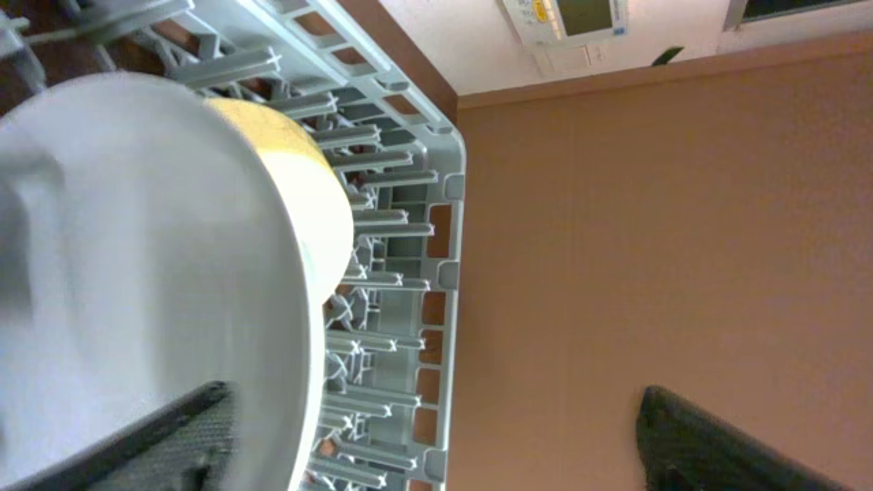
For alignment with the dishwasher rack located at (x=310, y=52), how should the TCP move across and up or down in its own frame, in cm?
Left by 9.3cm, then up by 6.5cm.

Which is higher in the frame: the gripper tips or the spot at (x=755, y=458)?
The gripper tips.

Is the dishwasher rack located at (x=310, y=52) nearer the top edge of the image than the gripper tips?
Yes.

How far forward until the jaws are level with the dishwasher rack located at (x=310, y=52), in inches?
About 11.2in.

